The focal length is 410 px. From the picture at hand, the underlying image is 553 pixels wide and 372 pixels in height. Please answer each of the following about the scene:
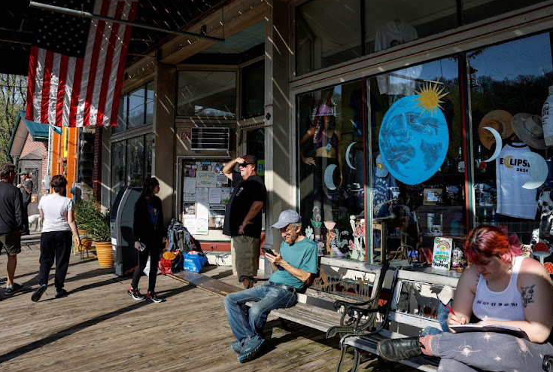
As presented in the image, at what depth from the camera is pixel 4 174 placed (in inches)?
243

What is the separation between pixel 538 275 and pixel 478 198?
2.14 meters

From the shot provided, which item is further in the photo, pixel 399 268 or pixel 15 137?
pixel 15 137

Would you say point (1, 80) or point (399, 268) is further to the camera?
point (1, 80)

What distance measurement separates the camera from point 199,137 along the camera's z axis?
9.51 meters

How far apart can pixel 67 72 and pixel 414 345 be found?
21.8ft

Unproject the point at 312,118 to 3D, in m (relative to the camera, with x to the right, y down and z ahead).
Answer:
(0.57, -1.06, 6.55)

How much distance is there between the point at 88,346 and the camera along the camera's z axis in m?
4.09

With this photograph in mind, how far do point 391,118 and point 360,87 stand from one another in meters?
0.70

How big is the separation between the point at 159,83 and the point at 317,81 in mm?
4815

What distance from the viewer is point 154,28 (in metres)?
6.28

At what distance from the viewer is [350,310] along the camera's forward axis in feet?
11.3

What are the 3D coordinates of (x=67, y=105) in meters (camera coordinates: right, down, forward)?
(-3.49, -1.34, 6.94)

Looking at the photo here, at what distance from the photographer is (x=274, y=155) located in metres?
6.59

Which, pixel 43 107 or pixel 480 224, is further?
pixel 43 107

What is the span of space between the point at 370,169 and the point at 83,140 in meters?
11.5

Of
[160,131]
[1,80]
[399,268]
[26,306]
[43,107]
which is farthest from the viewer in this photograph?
[1,80]

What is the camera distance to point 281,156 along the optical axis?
21.9 ft

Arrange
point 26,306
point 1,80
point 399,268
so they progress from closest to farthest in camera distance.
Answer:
1. point 399,268
2. point 26,306
3. point 1,80

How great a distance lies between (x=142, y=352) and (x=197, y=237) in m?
5.58

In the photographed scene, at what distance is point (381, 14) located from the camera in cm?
551

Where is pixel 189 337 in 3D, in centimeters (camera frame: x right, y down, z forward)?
(-91, 157, 431)

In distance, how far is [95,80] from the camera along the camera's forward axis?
6.97 m
